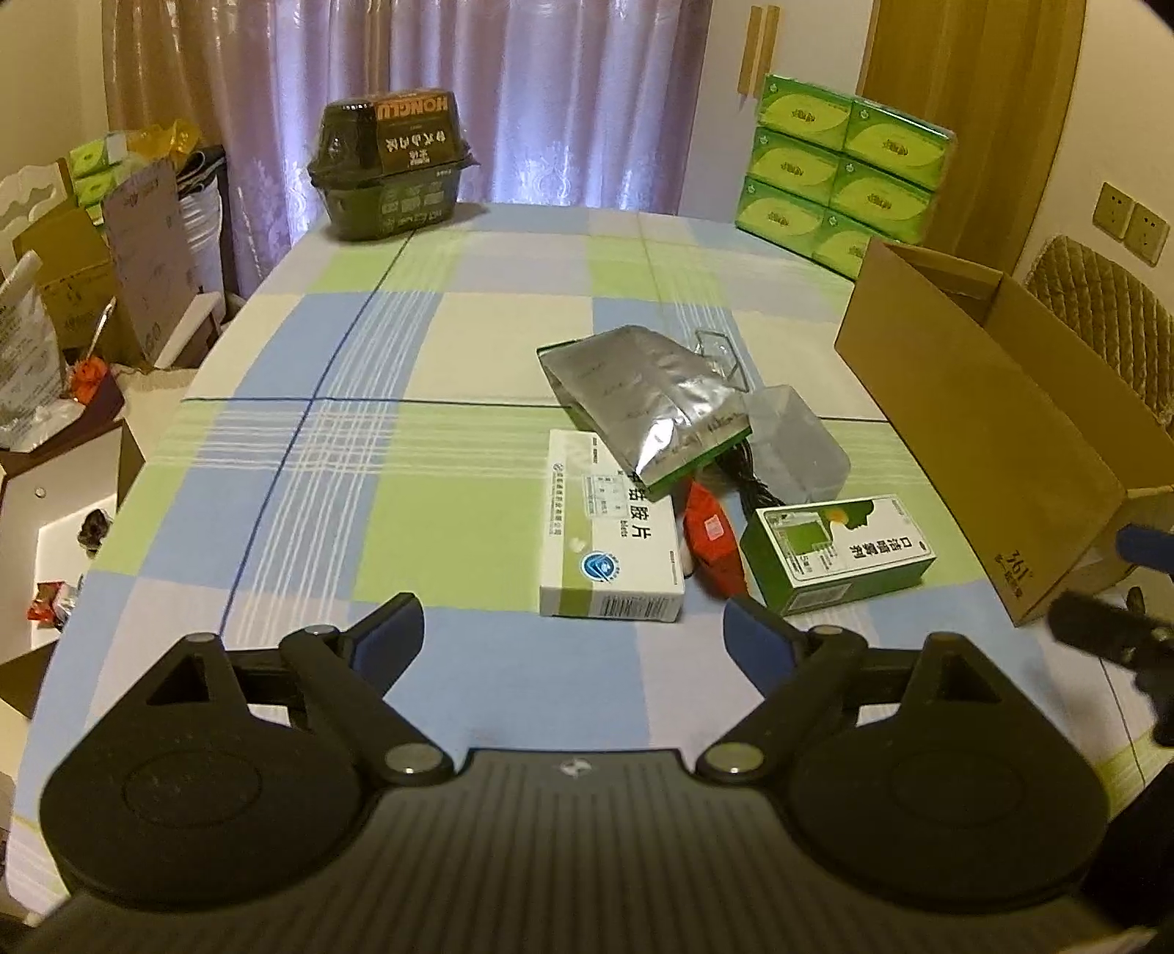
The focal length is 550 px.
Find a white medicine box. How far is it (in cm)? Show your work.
Position in the image: (610, 544)
Opposite edges: (544, 522), (678, 529)
Span in the image = sqrt((678 - 544)**2 + (529 - 522)**2) = 134 px
Physical span ~ 7.2 cm
Distance = focal length * physical span / span in the image = 550 * 7.2 / 134 = 29.6 cm
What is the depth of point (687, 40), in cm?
113.5
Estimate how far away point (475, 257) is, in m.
0.569
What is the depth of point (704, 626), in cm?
27.6
